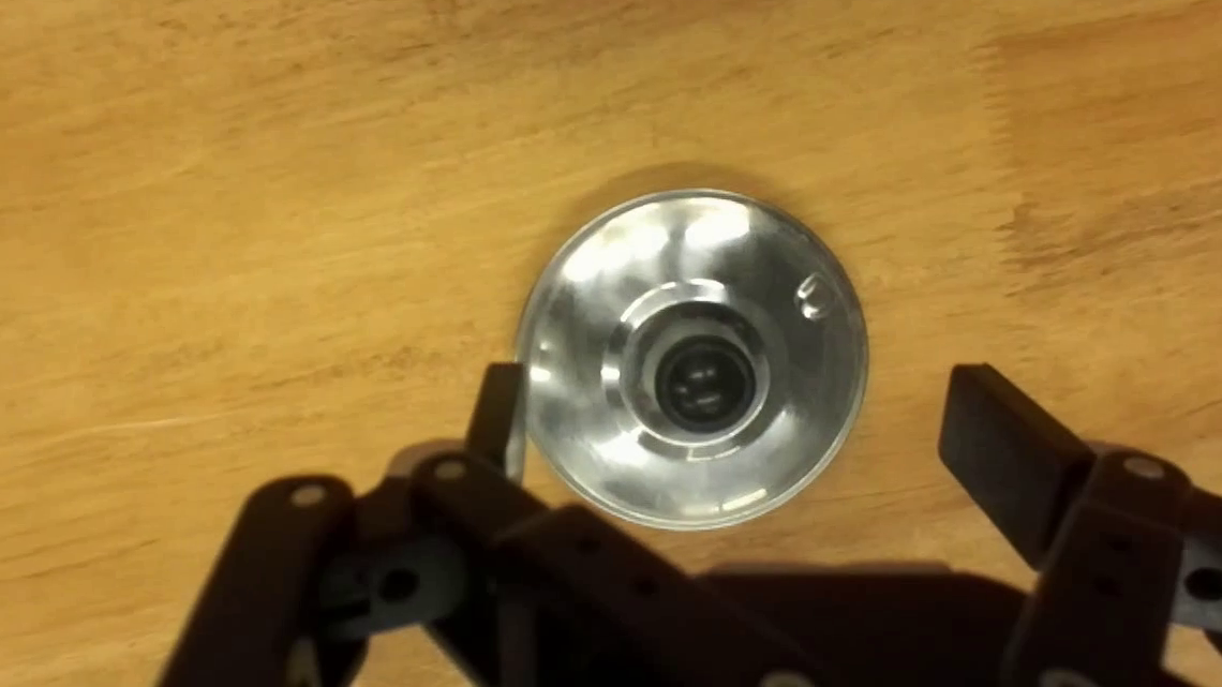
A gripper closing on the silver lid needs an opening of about 9.3 cm.
